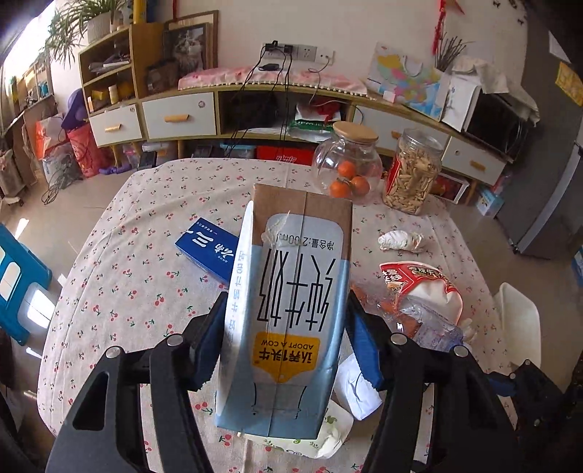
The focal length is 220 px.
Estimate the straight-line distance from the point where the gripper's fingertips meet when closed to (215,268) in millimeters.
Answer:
136

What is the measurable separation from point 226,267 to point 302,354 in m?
0.17

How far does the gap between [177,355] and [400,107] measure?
1.03m

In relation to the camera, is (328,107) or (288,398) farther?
(328,107)

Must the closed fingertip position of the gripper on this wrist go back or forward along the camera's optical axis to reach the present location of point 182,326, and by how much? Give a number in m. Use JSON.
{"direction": "forward", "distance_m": 0.097}

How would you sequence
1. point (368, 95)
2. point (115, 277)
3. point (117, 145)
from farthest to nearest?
point (117, 145) → point (368, 95) → point (115, 277)

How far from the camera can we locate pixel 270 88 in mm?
707

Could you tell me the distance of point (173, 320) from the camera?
0.761ft

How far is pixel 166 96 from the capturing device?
0.70 metres

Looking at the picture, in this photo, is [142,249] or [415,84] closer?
[142,249]

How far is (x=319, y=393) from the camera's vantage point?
8.0 centimetres

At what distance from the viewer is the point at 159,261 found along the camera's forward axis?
0.931 ft

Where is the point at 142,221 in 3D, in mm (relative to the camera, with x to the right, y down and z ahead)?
(-251, -34, 330)

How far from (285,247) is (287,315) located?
0.03 m

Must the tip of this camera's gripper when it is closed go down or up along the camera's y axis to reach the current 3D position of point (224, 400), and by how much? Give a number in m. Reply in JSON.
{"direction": "down", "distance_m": 0.035}

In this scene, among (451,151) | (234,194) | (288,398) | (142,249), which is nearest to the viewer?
(288,398)

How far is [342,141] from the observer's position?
1.119 feet

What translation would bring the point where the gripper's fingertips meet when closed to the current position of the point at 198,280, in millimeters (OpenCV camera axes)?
(-115, 17, 141)

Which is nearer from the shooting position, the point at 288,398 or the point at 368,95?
the point at 288,398

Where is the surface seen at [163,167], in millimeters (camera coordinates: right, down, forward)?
(-286, -170, 443)

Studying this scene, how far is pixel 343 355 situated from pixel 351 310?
0.526 ft

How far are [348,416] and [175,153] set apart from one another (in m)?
1.16

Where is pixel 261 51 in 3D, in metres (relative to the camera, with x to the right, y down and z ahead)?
(-0.116, -0.862, 0.748)

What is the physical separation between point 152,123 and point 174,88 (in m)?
0.19

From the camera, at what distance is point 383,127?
776 millimetres

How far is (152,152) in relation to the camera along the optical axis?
0.88 m

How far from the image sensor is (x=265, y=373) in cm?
8.1
